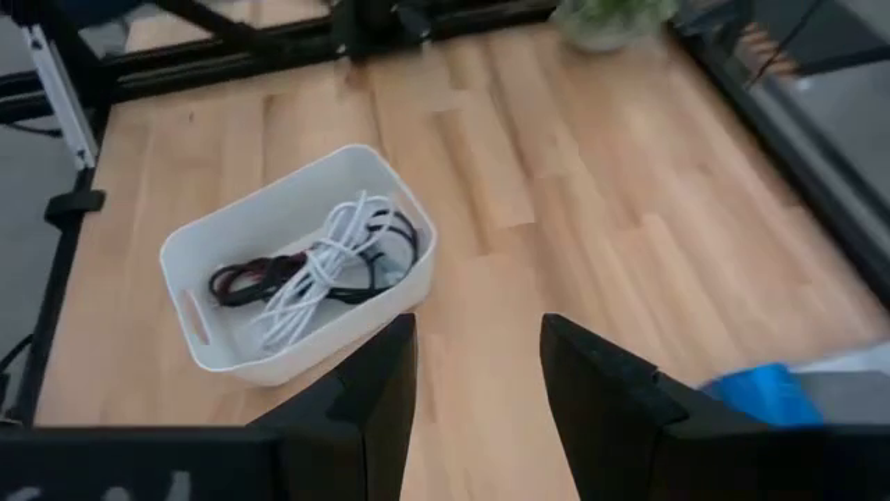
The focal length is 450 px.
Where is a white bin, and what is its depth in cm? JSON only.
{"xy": [270, 223], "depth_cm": 42.2}
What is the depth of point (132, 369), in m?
0.390
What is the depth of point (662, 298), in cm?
40.3
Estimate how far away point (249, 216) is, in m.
0.404
